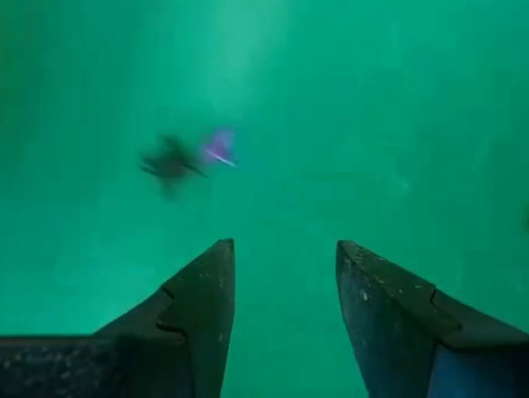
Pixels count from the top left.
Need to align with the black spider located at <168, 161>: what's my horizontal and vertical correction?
I'd say 5.5 cm left and 0.0 cm up.
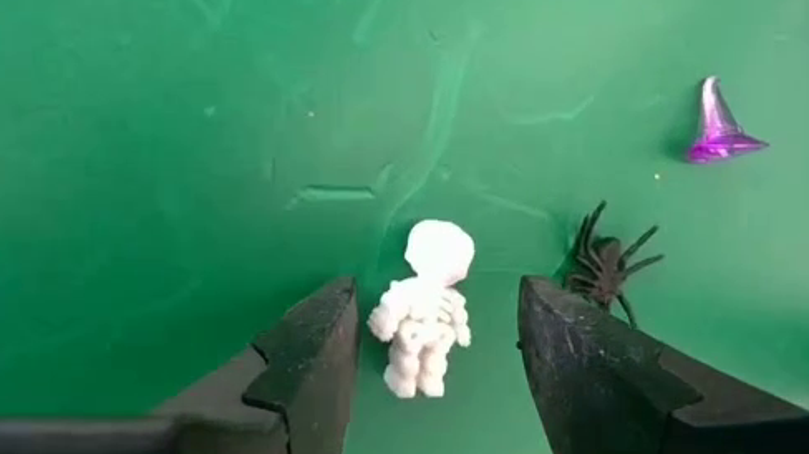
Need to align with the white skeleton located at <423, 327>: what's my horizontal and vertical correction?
I'd say 0.6 cm left and 0.5 cm down.
